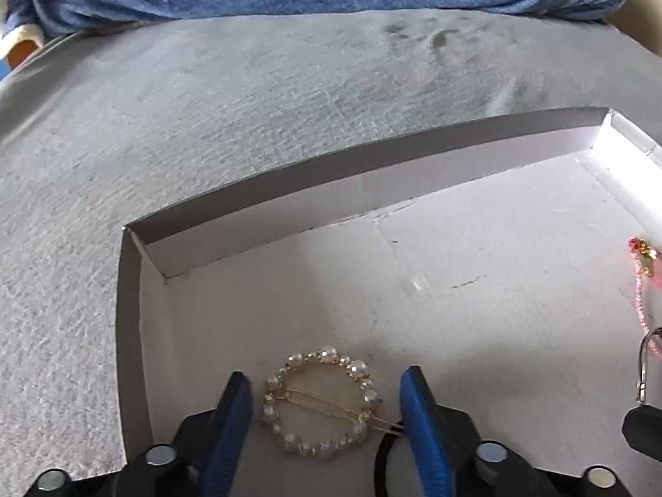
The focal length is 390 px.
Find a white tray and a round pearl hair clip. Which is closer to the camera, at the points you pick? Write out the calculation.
White tray: at (465, 257), depth: about 16.6 cm
Round pearl hair clip: at (364, 418), depth: about 12.2 cm
Comparison: 12.2 < 16.6
Closer: round pearl hair clip
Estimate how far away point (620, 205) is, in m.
0.19
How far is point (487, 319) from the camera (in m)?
0.15
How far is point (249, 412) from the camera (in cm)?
11.2
